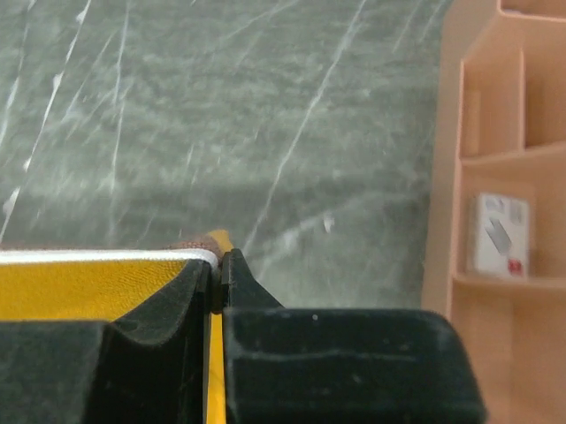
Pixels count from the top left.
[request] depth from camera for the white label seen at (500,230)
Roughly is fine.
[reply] roughly 24cm
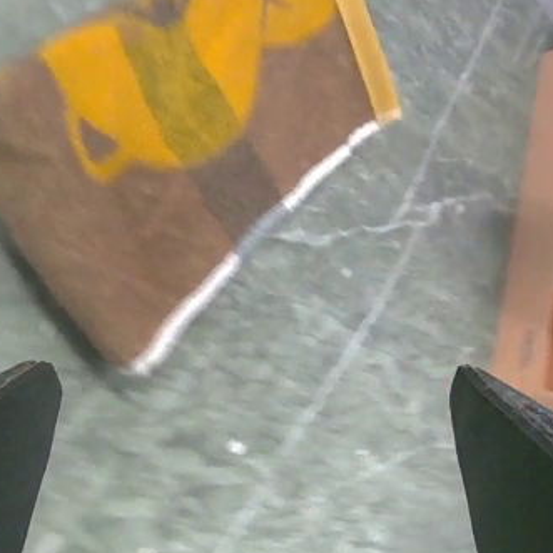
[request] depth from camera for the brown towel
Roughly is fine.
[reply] roughly 33cm
